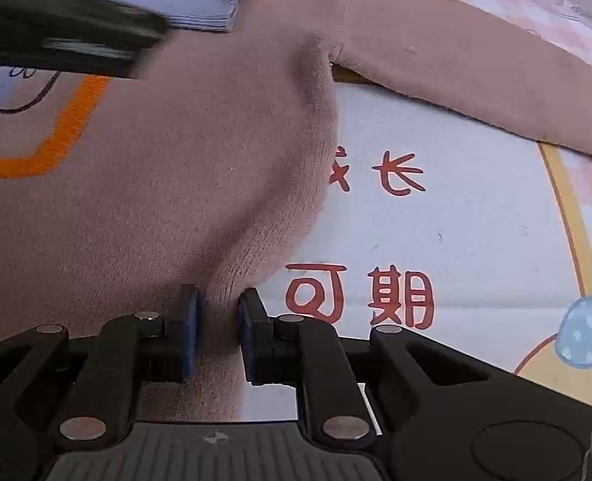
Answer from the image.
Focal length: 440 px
I want to know how far the sweater @ (133, 213) is from the camera.
=> approx. 180 mm
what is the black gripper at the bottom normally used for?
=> it's used for grabbing and holding things.
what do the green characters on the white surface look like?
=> the characters are actually red, not green, and they look like chinese writing.
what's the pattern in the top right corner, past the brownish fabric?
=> pale pink checks
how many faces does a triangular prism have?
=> a triangular prism has five faces.
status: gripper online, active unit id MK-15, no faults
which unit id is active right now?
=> the active unit id is MK-15.
